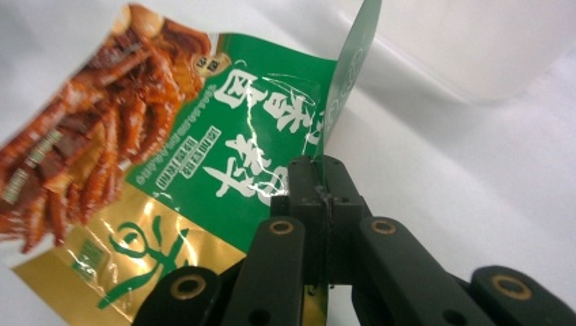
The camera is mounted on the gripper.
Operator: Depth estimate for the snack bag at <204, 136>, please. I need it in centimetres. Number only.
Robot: 14.6
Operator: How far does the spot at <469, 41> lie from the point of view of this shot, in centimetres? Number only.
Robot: 15.2
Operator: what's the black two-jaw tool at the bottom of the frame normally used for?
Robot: It's a gripper, used to grasp and hold objects.
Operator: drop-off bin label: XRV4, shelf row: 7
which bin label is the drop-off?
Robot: XRV4
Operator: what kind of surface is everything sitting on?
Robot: a plain white surface
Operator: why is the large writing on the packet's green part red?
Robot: It isn't red, that writing is white.
